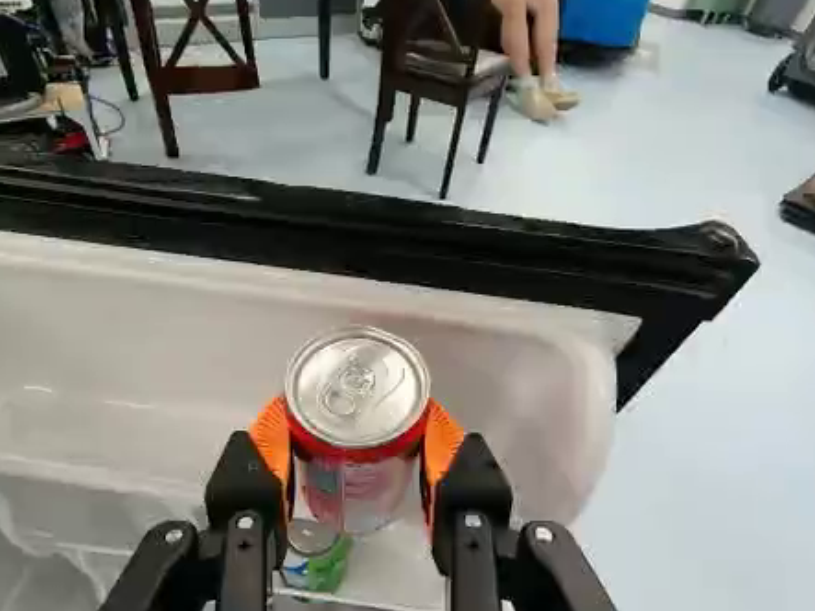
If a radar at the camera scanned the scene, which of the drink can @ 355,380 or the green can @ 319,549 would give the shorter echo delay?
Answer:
The drink can.
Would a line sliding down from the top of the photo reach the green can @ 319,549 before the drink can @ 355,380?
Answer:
No.
